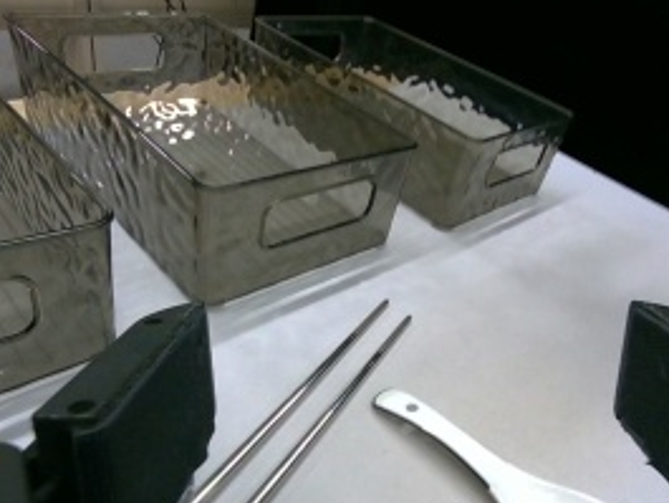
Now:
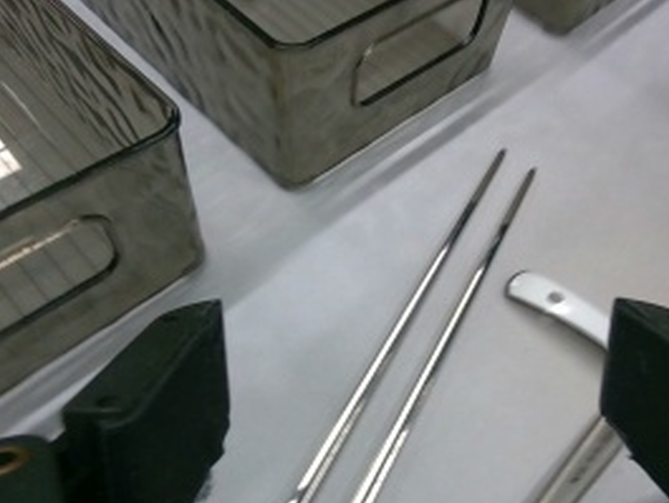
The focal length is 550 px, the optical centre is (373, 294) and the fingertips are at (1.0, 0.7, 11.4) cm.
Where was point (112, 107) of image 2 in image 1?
[64, 219]
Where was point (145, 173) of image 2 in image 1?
[75, 253]
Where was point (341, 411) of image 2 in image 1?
[205, 484]
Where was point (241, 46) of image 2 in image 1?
[176, 189]
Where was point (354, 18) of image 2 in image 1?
[263, 178]
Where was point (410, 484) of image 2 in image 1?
out of view
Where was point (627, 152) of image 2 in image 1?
[489, 313]
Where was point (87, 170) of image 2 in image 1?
[28, 240]
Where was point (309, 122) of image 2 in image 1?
[222, 252]
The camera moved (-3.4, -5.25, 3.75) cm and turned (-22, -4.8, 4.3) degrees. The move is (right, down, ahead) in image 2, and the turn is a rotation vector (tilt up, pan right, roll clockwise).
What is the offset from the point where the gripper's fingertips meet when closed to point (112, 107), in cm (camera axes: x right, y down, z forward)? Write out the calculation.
Same point in image 1: (64, 219)
Lens distortion: small
With the camera's turn undone = (64, 219) rotated by (22, 4.8, -4.3) degrees = (75, 15)
Parallax in y = 15 − 107 = -92 px
Pixels from centre = 15 − 294 = -279 px
Depth = (focal length × move down − pixels from centre × move ahead) ÷ parallax = (550 × (-5.25) − (-279) × 3.75) ÷ (-92) = (-2887.5 − (-1046.25)) ÷ (-92) = -1841.25 ÷ (-92) = 20.0 cm
Right of the camera = (x − centre x) × depth ÷ focal length = (112 − 373) × 20.0 ÷ 550 = -9.5 cm
Down from the camera = (y − centre y) × depth ÷ focal length = (107 − 294) × 20.0 ÷ 550 = -6.8 cm
From the fingertips = (right, down, depth) − fingertips = (-9.5, -6.8, 20.0) − (1.0, 0.7, 11.4) = (-10.5, -7.5, 8.6) cm
Between the fingers? no
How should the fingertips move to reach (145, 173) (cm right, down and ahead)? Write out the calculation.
Same point in image 1: (75, 253)
Lens distortion: small
With the camera's turn undone = (75, 253) rotated by (22, 4.8, -4.3) degrees = (96, 53)
Parallax in y = 53 − 173 = -120 px
Pixels from centre = 53 − 294 = -241 px
Depth = (focal length × move down − pixels from centre × move ahead) ÷ parallax = (550 × (-5.25) − (-241) × 3.75) ÷ (-120) = (-2887.5 − (-903.75)) ÷ (-120) = -1983.75 ÷ (-120) = 16.5 cm
Right of the camera = (x − centre x) × depth ÷ focal length = (145 − 373) × 16.5 ÷ 550 = -6.8 cm
Down from the camera = (y − centre y) × depth ÷ focal length = (173 − 294) × 16.5 ÷ 550 = -3.6 cm
From the fingertips = (right, down, depth) − fingertips = (-6.8, -3.6, 16.5) − (1.0, 0.7, 11.4) = (-7.8, -4.3, 5.1) cm
Between the fingers? no
